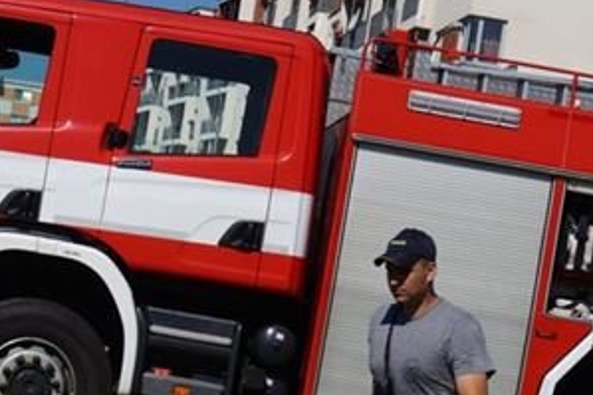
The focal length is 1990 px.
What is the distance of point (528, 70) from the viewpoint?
1370 cm

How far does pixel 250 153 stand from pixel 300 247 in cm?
72

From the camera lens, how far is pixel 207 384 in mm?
13438

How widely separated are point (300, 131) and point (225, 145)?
52 cm

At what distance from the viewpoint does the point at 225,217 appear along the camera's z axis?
1333 cm

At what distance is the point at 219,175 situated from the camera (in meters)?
13.4

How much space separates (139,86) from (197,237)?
1.09 m

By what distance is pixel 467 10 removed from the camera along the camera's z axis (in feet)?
187

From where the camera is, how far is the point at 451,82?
44.7 ft

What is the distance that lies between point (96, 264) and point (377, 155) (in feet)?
6.62

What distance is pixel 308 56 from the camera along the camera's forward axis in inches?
533

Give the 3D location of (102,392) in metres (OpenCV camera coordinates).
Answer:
(-1.32, 1.32, 13.46)

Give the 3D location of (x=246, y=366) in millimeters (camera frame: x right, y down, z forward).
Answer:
(-339, 1151, 13547)

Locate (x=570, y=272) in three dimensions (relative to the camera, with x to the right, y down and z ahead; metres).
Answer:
(1.85, 0.51, 13.38)

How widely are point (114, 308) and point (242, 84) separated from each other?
71.9 inches

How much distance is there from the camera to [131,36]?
13505 mm

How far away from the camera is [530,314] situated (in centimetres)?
1318

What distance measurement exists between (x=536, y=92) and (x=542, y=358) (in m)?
1.83
